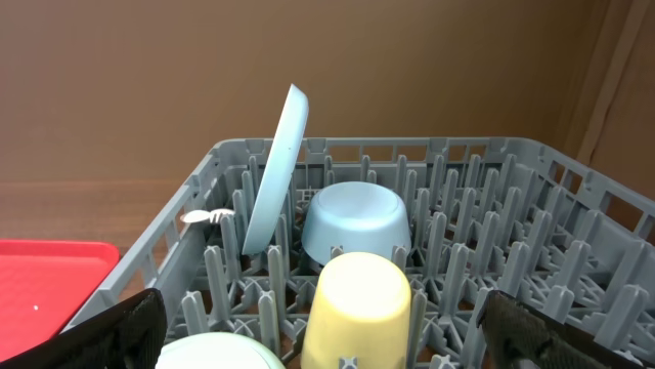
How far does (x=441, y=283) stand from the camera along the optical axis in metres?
0.346

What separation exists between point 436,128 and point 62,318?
0.598 m

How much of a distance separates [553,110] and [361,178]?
0.416m

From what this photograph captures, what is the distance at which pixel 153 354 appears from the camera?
88 mm

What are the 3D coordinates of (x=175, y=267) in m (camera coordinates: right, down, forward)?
(-0.139, 0.078, 0.309)

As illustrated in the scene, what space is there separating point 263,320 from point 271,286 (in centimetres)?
5.5

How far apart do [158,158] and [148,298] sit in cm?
58.5

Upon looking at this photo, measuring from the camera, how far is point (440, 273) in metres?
0.364

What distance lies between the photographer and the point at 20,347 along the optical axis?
0.291 metres

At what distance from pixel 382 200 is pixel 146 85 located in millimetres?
454

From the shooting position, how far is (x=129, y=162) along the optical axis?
1.989 feet

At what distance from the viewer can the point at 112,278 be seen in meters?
0.229

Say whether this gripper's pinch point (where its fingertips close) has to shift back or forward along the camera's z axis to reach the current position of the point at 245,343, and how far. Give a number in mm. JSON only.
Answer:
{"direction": "forward", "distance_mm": 89}

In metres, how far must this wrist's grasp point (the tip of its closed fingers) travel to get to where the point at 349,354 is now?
0.112

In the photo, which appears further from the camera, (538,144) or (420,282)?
(538,144)

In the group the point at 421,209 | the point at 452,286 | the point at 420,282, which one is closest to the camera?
the point at 452,286

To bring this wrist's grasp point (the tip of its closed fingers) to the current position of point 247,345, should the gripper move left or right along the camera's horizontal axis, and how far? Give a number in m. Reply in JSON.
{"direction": "left", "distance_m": 0.043}

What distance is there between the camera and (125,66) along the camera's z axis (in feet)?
1.767

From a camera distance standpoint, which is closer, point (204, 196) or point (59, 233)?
point (204, 196)

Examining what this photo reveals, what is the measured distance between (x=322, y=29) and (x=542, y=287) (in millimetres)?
467

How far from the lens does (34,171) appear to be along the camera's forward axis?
1.974ft

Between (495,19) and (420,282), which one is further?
(495,19)

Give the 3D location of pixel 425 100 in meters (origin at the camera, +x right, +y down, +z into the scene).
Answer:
(0.181, -0.148, 0.595)

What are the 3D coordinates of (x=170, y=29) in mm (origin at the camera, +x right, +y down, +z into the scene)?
(-244, -244, 521)

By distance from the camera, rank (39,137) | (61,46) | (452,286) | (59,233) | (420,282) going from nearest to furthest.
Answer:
(452,286), (420,282), (59,233), (61,46), (39,137)

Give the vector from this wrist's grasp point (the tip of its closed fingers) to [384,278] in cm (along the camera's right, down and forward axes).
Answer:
(3.7, 2.4, 11.1)

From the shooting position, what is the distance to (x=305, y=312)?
314mm
